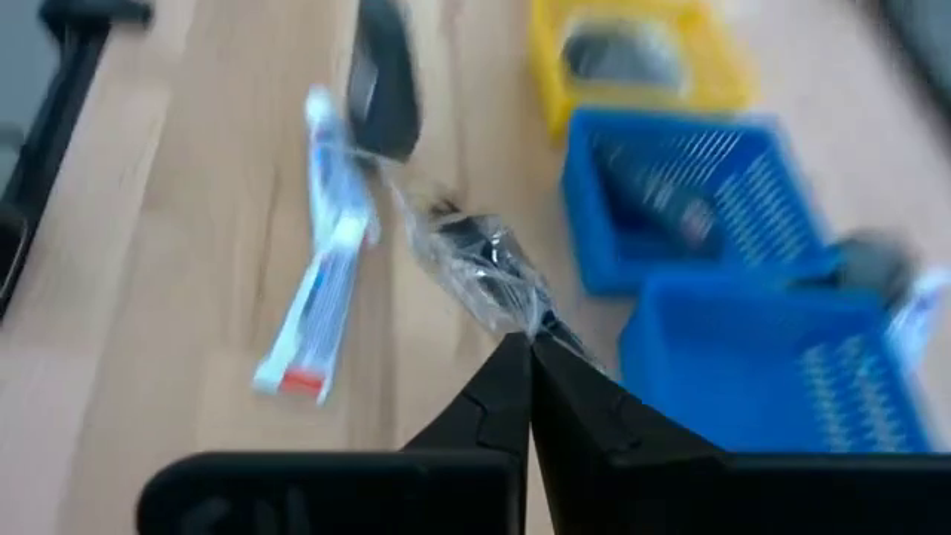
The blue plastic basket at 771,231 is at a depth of 31.7 centimeters.
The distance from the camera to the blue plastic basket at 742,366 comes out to 30.2 centimeters.
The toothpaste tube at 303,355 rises 2.0 centimeters from the table.
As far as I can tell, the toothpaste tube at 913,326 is 33.1 centimeters from the camera.
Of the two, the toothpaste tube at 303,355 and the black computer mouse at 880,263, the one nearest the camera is the toothpaste tube.
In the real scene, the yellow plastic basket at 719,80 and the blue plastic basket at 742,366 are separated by 21.1 centimeters, point to point.
